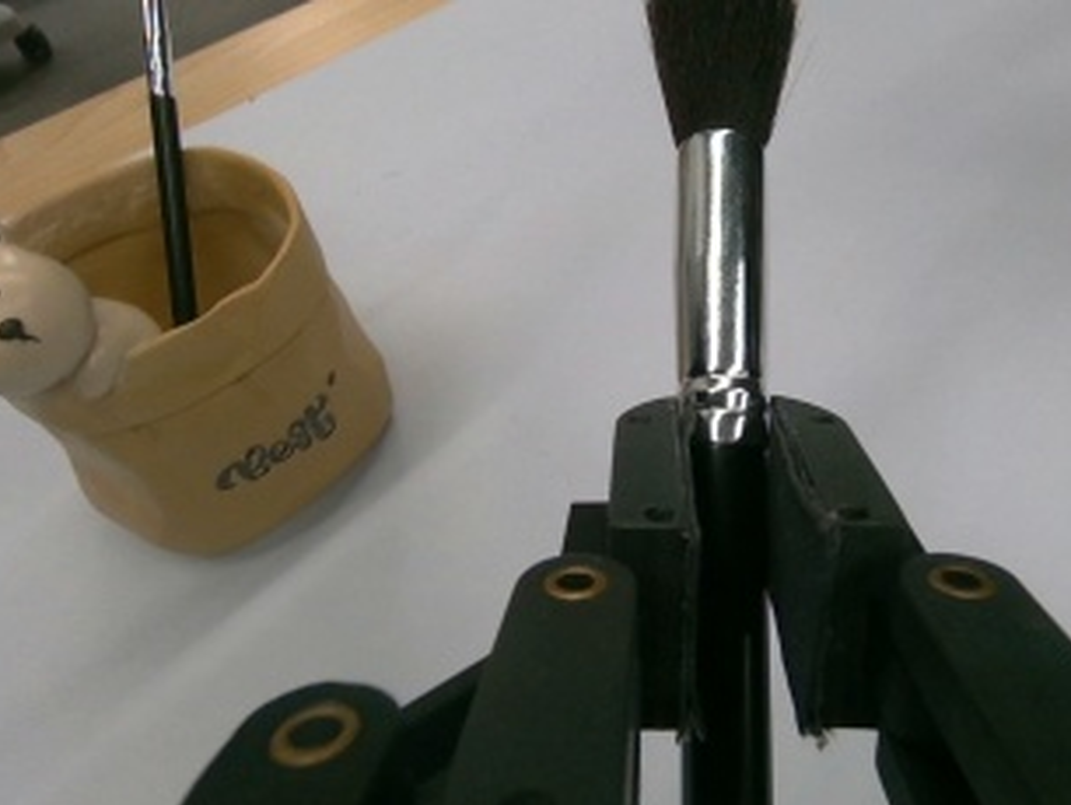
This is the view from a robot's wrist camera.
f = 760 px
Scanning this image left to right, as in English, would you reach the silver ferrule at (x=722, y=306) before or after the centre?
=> After
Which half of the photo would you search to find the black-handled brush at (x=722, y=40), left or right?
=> Right
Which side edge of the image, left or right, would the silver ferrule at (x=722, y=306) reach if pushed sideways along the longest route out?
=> Left
